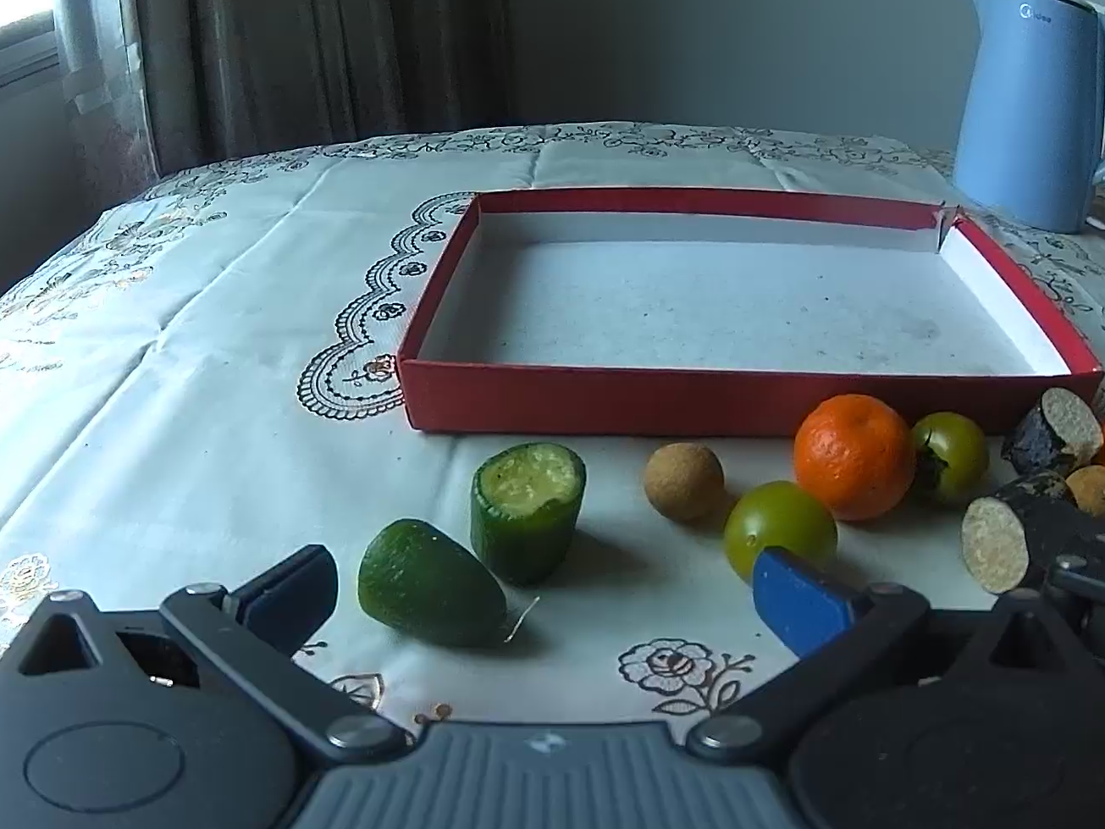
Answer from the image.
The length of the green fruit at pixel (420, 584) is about 4.2cm.
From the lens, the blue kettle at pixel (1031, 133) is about 40.4cm away.
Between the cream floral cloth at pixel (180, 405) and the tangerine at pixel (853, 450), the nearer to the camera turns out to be the tangerine.
